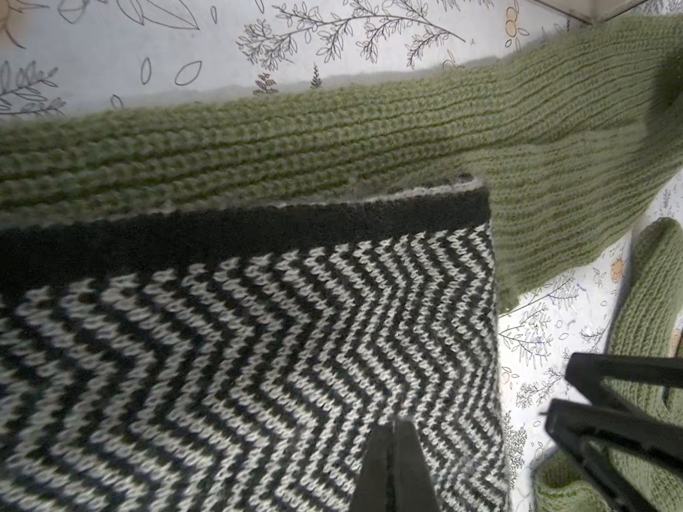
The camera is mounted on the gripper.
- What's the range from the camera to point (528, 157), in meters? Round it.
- Close to 0.18 m.
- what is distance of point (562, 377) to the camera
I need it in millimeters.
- Around 225 mm.
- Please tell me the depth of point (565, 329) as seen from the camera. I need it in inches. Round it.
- 9 in.
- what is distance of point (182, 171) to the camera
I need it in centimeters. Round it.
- Roughly 13 cm from the viewpoint.
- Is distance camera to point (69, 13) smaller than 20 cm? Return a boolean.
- True
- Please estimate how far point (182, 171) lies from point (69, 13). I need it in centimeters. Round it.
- roughly 5 cm
